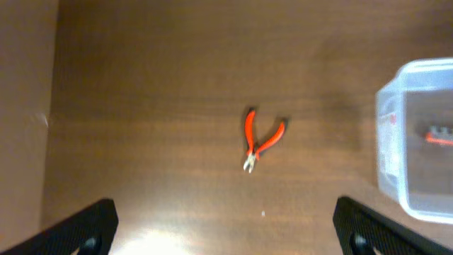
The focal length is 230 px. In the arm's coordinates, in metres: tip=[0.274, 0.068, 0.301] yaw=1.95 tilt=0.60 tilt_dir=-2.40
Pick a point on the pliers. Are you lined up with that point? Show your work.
Pliers: at (255, 151)
Going straight down, the gripper lands at: (270, 166)
Gap right in the picture ≈ -0.025 m
Gap up in the picture ≈ 0.025 m
Picture right, in the arm's axes = (cos(yaw), sin(yaw)) = (cos(1.95), sin(1.95)) = (-0.370, 0.929)
Picture up, in the arm's axes = (-sin(yaw), cos(yaw)) = (-0.929, -0.370)
Move = gap right × picture right + gap up × picture up = -0.025 × (-0.370, 0.929) + 0.025 × (-0.929, -0.370) = (-0.014, -0.032) m
Target = tip + move = (0.274, 0.068) + (-0.014, -0.032) = (0.260, 0.036) m
Length of the move = √((-0.014)² + (-0.032)²) = 0.035 m
Lined up (within 0.02 m)? 0.035 ≥ 0.02, so no
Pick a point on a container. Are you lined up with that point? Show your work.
Container: at (414, 99)
Going straight down, the gripper lands at: (270, 166)
Gap right in the picture ≈ 0.223 m
Gap up in the picture ≈ 0.107 m
Picture right, in the arm's axes = (cos(yaw), sin(yaw)) = (cos(1.95), sin(1.95)) = (-0.370, 0.929)
Picture up, in the arm's axes = (-sin(yaw), cos(yaw)) = (-0.929, -0.370)
Move = gap right × picture right + gap up × picture up = 0.223 × (-0.370, 0.929) + 0.107 × (-0.929, -0.370) = (-0.182, 0.168) m
Target = tip + move = (0.274, 0.068) + (-0.182, 0.168) = (0.092, 0.236) m
Length of the move = √((-0.182)² + 0.168²) = 0.248 m
Lined up (within 0.02 m)? 0.248 ≥ 0.02, so no
